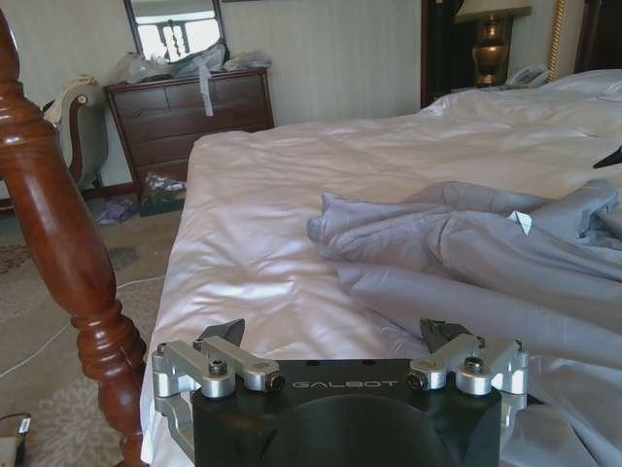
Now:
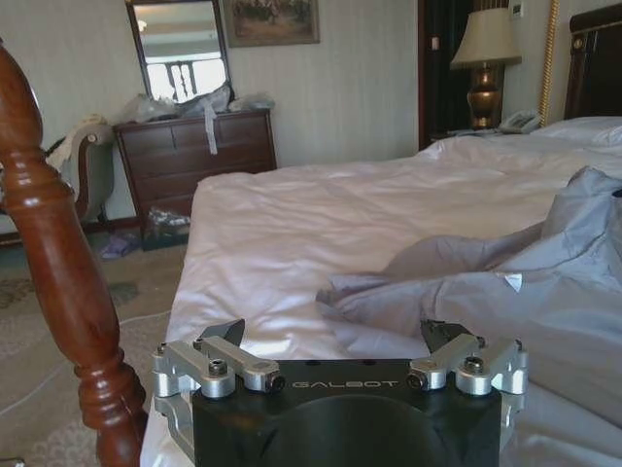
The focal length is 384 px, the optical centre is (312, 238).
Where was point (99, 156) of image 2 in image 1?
[91, 119]
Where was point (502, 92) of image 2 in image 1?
[510, 47]
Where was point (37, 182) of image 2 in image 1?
[17, 118]
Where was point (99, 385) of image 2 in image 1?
[97, 336]
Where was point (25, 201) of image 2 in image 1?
[6, 140]
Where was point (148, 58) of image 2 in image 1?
[138, 18]
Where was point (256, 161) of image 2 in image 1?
[252, 124]
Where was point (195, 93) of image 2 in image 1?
[189, 53]
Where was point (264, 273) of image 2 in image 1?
[264, 221]
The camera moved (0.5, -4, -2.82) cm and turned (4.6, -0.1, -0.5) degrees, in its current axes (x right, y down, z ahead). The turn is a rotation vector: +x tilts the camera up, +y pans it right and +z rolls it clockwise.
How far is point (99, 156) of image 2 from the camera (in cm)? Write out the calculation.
Same point in image 1: (91, 119)
Lens distortion: small
Corrected for the turn = (91, 119) rotated by (-4.6, 0.1, 0.5) degrees = (97, 150)
Disparity in y = 150 - 156 = -6 px, too small to triangulate
Depth by eye: about 279.4 cm
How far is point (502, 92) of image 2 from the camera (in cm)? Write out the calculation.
Same point in image 1: (510, 47)
Lens distortion: small
Corrected for the turn = (510, 47) rotated by (-4.6, 0.1, 0.5) degrees = (505, 86)
Disparity in y = 86 - 92 = -6 px, too small to triangulate
Depth by eye: about 269.4 cm
